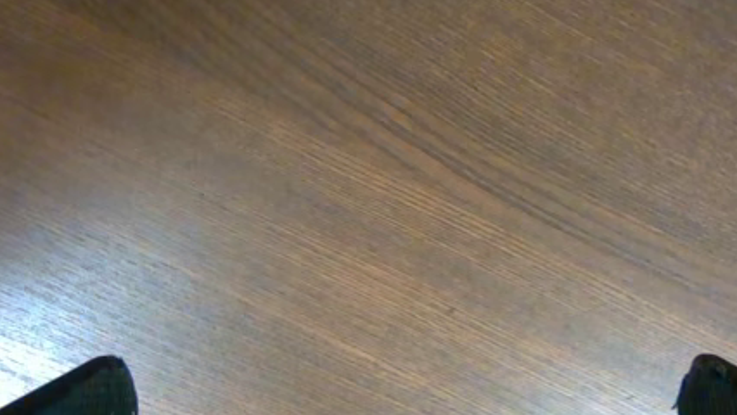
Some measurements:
lens-to-pixel (146,210) distance (centimetres): 30.1
distant one of pixel (102,284), pixel (547,106): pixel (102,284)
front-most of pixel (52,414), pixel (384,172): pixel (52,414)
